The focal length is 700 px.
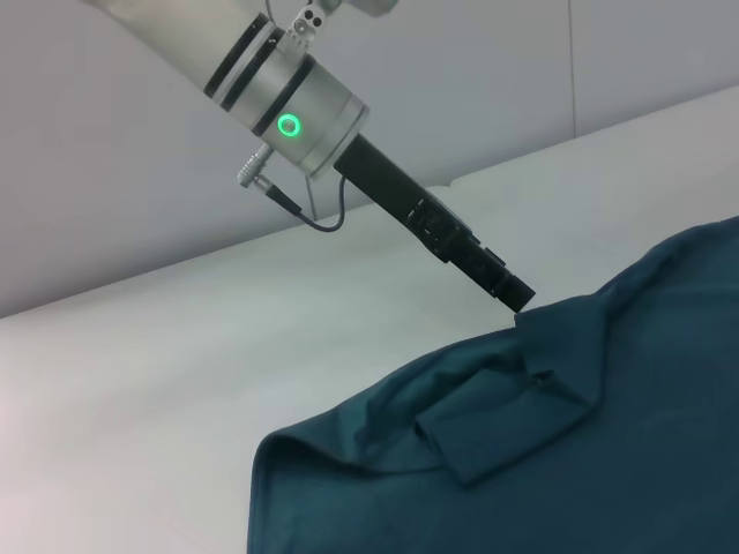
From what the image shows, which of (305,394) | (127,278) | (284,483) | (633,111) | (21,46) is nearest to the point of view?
(284,483)

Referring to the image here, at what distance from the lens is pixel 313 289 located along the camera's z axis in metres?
0.668

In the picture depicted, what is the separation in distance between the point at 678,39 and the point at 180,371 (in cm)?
77.2

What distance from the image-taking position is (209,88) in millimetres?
354

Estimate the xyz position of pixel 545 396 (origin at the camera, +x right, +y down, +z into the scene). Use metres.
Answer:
(0.107, 0.074, 0.444)

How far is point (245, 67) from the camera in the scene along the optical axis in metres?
0.349

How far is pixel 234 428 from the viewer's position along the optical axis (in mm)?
486

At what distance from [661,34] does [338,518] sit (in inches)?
31.43

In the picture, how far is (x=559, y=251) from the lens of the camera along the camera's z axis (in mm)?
648

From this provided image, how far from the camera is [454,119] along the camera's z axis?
0.860 meters

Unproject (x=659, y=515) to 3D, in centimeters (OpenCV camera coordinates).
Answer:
(13.9, 11.6, 34.7)

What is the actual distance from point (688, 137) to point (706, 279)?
395 millimetres

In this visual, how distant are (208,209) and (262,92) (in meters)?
0.454

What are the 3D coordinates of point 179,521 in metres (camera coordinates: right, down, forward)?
(-0.116, 0.142, 0.413)

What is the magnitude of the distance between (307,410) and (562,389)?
6.85 inches

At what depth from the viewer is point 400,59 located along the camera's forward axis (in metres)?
0.797

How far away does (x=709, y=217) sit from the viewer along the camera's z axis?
656 mm

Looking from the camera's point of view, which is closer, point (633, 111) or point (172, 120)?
point (172, 120)

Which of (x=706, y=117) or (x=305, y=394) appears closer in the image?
(x=305, y=394)

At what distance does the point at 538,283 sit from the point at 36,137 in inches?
19.66

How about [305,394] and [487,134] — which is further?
[487,134]

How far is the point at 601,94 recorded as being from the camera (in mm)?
927

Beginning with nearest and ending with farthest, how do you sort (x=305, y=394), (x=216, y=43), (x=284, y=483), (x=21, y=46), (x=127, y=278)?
(x=216, y=43) < (x=284, y=483) < (x=305, y=394) < (x=21, y=46) < (x=127, y=278)
